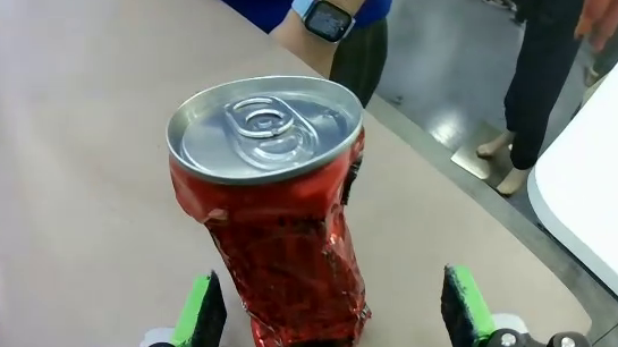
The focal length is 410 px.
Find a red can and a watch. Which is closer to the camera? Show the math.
Red can: pixel (282, 231), depth ≈ 10.6 cm
Watch: pixel (327, 17), depth ≈ 35.5 cm
Comparison: 10.6 < 35.5
Closer: red can
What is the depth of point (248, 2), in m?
0.437
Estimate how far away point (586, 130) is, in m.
0.326
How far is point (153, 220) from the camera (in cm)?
21.5
